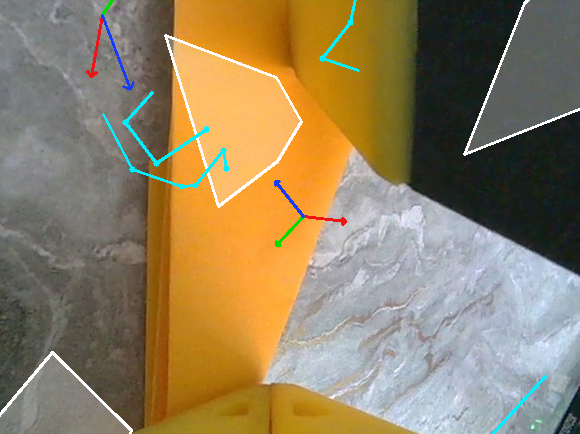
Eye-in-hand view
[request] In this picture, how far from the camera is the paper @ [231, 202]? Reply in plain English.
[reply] It's roughly 3.3 inches from the lens.
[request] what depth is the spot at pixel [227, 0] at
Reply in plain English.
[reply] Roughly 3.0 inches from the viewpoint.
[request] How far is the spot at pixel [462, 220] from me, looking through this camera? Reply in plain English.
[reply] 6.8 inches, roughly.
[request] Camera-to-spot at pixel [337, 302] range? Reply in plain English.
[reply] That's 4.9 inches.
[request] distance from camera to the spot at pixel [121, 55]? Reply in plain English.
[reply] It's about 2.8 inches away.
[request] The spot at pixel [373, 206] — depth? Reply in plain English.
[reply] Close to 5.1 inches.
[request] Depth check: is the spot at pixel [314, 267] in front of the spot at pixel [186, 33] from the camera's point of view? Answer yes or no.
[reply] No.
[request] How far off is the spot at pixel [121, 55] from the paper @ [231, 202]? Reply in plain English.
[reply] Roughly 1.2 inches.
